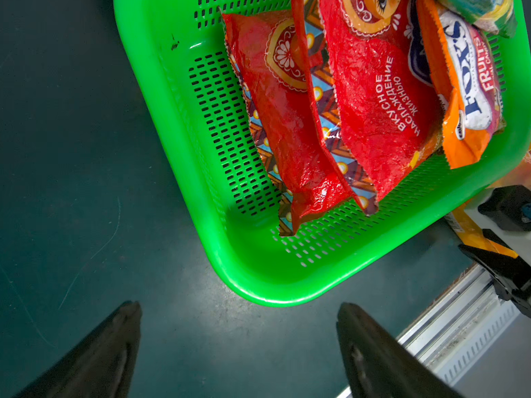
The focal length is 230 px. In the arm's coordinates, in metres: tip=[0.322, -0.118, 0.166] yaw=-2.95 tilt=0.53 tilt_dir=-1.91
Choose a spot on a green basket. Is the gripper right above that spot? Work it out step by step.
Green basket: pixel (278, 271)
Going straight down, the gripper lands at: (214, 267)
Error right in the picture ≈ 0.056 m
Error up in the picture ≈ -0.015 m
Picture right, in the arm's axes = (cos(yaw), sin(yaw)) = (cos(-2.95), sin(-2.95)) = (-0.982, -0.190)
Picture up, in the arm's axes = (-sin(yaw), cos(yaw)) = (0.190, -0.982)
Move = error right × picture right + error up × picture up = 0.056 × (-0.982, -0.190) + (-0.015) × (0.190, -0.982) = (-0.058, 0.004) m
Target = tip + move = (0.322, -0.118) + (-0.058, 0.004) = (0.264, -0.114) m
Length of the move = √((-0.058)² + 0.004²) = 0.058 m
Lined up (within 0.02 m)? 0.058 ≥ 0.02, so no
